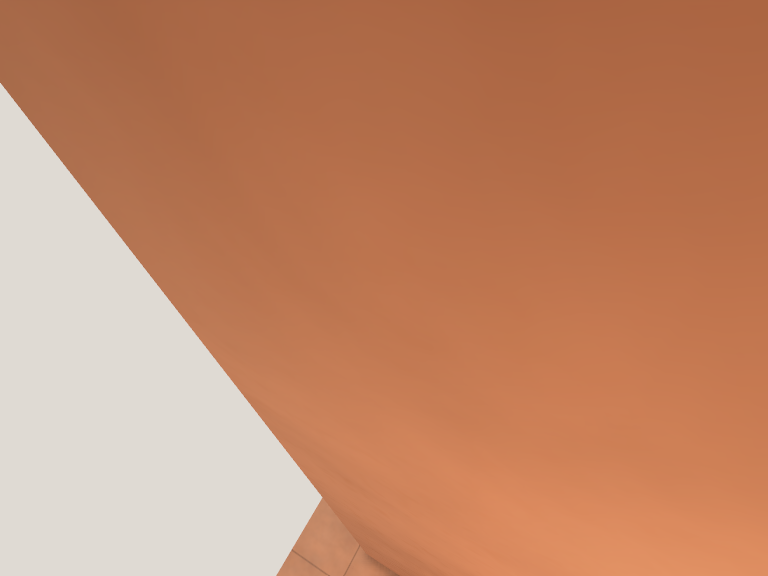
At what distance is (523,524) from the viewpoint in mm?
375

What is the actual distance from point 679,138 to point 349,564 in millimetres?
2296

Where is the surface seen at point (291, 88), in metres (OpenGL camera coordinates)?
(-0.029, 0.062, -0.141)

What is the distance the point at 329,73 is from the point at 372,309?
12.0cm

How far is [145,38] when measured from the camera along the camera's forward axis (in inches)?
6.26

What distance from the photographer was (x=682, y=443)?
0.18 meters

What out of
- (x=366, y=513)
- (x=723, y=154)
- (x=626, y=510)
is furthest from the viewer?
(x=366, y=513)

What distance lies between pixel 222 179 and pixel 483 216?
4.90 inches

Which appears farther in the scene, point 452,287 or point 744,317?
point 452,287

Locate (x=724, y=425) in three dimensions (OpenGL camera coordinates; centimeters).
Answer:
(11.6, -4.7, -15.5)

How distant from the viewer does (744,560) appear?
222 mm

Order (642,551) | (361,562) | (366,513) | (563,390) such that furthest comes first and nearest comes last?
(361,562) → (366,513) → (642,551) → (563,390)

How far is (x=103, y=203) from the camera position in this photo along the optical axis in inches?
12.29

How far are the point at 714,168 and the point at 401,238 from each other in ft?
0.32

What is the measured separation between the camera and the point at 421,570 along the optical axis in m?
1.21

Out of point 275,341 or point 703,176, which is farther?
point 275,341

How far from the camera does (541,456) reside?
0.831ft

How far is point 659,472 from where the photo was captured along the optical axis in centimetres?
20.1

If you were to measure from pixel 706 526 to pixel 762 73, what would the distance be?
220 millimetres

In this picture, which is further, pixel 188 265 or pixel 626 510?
pixel 188 265

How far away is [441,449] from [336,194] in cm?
23.5

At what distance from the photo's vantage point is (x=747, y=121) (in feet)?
0.28

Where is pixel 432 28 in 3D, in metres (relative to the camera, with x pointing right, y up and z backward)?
(0.011, 0.059, -0.104)
